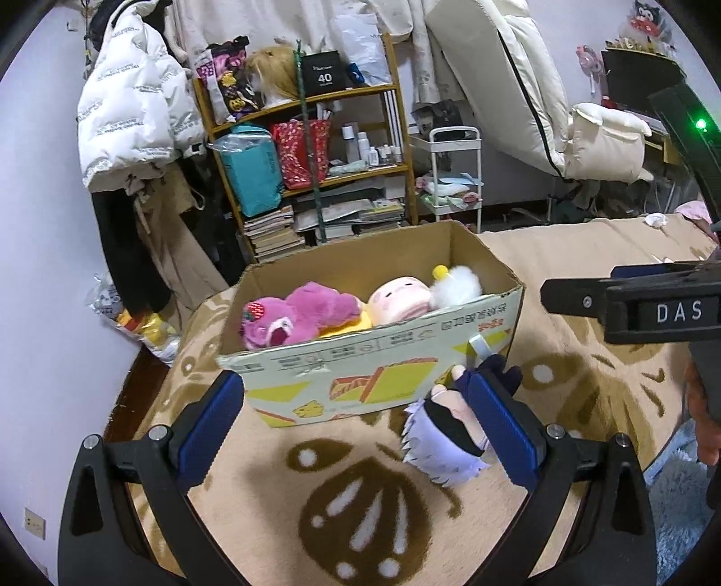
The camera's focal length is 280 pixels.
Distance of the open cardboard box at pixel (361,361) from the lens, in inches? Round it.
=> about 8 inches
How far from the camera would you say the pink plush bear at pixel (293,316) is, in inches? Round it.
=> about 10 inches
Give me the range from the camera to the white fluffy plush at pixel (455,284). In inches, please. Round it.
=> about 11 inches
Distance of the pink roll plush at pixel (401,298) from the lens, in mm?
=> about 289 millimeters
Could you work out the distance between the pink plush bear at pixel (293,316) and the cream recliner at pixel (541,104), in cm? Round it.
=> about 88 centimeters
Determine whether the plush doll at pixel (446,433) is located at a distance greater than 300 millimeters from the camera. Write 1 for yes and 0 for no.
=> 0
